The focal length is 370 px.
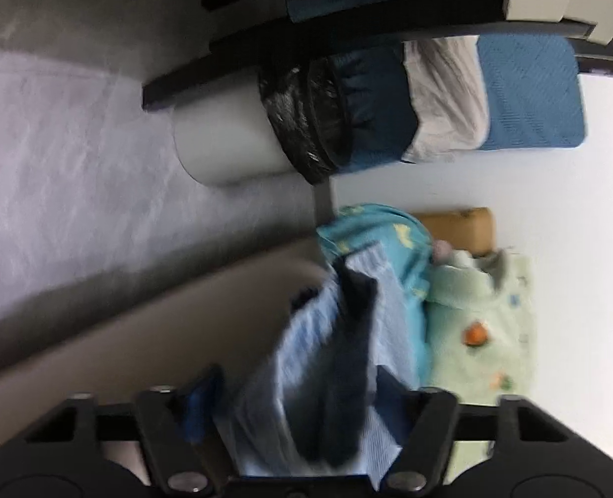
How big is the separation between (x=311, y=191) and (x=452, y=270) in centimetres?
69.3

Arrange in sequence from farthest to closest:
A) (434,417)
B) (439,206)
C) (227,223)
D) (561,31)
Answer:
(439,206)
(227,223)
(561,31)
(434,417)

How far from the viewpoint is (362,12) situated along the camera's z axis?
0.372 metres

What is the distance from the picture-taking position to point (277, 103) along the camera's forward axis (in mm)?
488

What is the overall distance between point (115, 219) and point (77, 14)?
0.330m

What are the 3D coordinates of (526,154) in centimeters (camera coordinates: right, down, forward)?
(61.5, -27.8, 88.4)

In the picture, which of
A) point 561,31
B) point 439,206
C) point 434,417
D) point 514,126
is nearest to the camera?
point 434,417

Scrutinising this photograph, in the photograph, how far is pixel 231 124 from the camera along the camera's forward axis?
0.536 m

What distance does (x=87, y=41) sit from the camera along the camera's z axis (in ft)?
1.342

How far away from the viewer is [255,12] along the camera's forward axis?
0.836 meters

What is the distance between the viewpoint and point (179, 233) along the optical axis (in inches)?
23.77

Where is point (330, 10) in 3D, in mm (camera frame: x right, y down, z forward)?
(46, -445, 582)

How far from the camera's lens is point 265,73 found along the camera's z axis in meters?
0.482

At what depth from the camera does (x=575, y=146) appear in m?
0.787

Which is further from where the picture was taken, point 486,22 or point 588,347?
point 588,347

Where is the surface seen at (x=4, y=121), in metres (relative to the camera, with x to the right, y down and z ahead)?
(-0.350, -0.163, 0.306)

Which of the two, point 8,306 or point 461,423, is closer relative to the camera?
point 461,423

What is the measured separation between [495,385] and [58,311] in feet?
2.156

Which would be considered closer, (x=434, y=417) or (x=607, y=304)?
(x=434, y=417)

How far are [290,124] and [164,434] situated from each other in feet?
1.580

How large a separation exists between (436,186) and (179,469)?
1.045 m

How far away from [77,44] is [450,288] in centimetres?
63.2

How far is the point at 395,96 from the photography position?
1.947 ft
